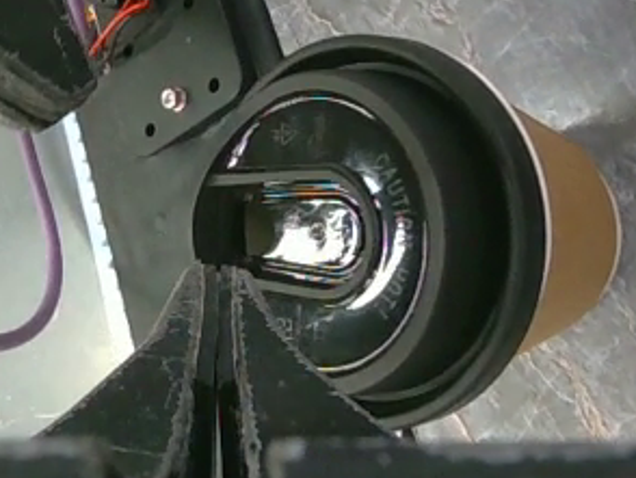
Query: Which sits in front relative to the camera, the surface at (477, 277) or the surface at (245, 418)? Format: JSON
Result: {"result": "surface at (245, 418)"}
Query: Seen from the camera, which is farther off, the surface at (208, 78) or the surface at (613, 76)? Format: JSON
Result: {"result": "surface at (208, 78)"}
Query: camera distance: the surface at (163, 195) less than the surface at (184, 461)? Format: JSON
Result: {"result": false}
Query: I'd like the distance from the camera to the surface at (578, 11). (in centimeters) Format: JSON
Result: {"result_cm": 26.1}
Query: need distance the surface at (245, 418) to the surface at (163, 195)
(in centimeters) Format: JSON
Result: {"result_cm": 28.3}
